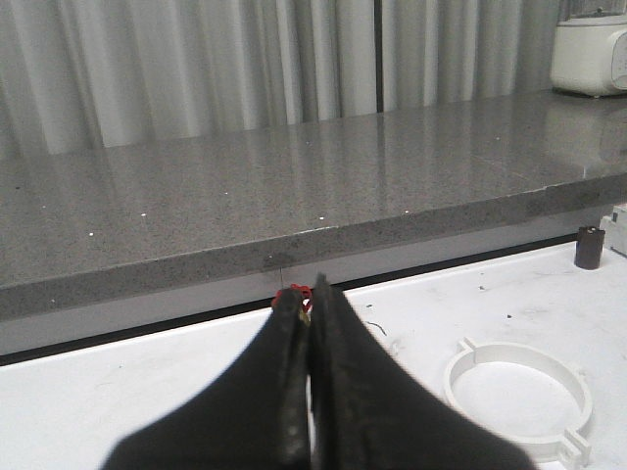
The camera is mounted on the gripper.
Q: Quick one: depth of the surface at (x=482, y=44)? Answer in a sentence.
A: It's roughly 126.0 centimetres from the lens.
Q: What distance is the surface at (x=477, y=407) from the camera at? Answer in a sentence.
A: I'd estimate 43.7 centimetres.
Q: Order the surface at (x=110, y=406) and the surface at (x=160, y=322) by distance to the camera: which is closest? Answer in a sentence.
A: The surface at (x=110, y=406) is closest.
Q: Need depth of the surface at (x=602, y=376) from the camera. Tell me briefly.
A: Close to 46.0 centimetres.
Q: Quick one: the surface at (x=22, y=103) or the surface at (x=471, y=441), which is farther out from the camera? Answer in a sentence.
A: The surface at (x=22, y=103) sits farther back.
Q: How far would I have to move to get from the surface at (x=602, y=376) to the surface at (x=482, y=44) in a straight line? Tell me briefly.
A: About 101.0 centimetres, straight-line.
